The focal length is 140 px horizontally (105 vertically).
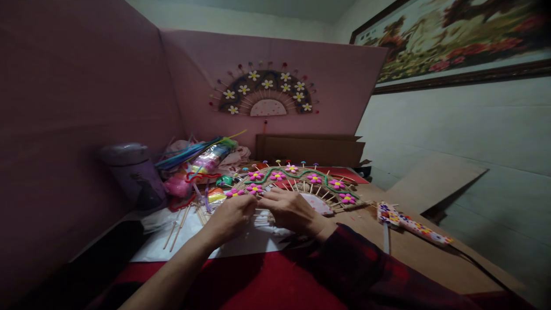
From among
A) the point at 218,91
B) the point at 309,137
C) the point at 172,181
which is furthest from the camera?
the point at 309,137

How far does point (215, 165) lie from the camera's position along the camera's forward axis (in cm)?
46.8

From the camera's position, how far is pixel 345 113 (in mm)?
625

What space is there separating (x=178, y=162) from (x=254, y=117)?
0.355m

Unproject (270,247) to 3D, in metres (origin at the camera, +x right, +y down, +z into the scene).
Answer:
(-0.009, 0.240, 0.265)

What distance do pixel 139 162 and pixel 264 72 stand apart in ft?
1.699

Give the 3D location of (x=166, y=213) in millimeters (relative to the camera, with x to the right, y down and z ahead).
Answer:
(-263, 189, 312)

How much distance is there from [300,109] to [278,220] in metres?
0.529

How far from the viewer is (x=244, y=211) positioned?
0.240 metres

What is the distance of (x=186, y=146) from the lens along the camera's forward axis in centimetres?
44.9

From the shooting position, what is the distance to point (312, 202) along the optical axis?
0.362 m

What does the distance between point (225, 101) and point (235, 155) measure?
27.3 centimetres

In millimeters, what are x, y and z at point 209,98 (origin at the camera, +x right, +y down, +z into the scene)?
(-246, -281, 495)

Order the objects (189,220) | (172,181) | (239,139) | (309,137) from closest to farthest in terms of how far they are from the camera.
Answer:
(189,220), (172,181), (239,139), (309,137)

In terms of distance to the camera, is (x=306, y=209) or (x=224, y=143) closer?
(x=306, y=209)

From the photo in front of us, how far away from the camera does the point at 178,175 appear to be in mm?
370

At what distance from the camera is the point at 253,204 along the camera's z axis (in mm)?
271

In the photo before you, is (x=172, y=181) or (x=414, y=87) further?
(x=414, y=87)

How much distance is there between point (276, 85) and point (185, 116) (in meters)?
0.387

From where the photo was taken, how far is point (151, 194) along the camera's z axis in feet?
0.986

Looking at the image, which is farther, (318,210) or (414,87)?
(414,87)

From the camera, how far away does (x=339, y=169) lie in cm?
66.5

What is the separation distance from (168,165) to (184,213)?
0.170 metres
